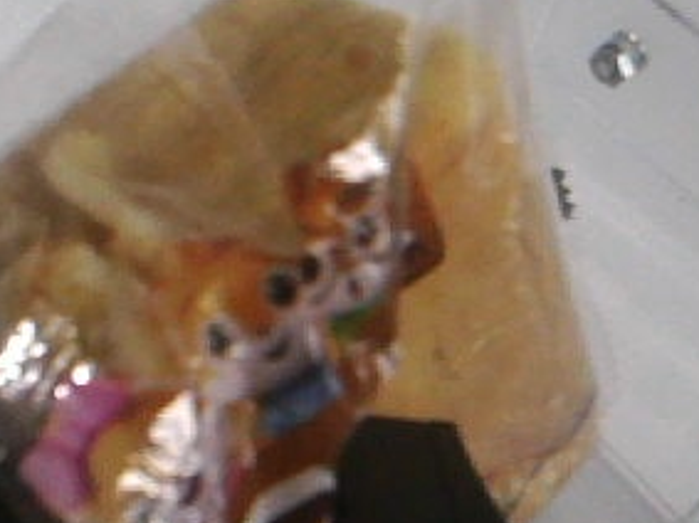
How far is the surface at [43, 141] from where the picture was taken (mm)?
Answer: 110 mm from the camera.
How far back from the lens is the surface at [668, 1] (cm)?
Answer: I'd estimate 37.0 cm.
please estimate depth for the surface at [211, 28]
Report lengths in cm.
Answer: Close to 12.7 cm.
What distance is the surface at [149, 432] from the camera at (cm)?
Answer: About 9.0 cm.
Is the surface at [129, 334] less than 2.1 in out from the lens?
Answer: Nope
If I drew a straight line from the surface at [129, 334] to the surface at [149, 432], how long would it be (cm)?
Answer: I get 0.8 cm.
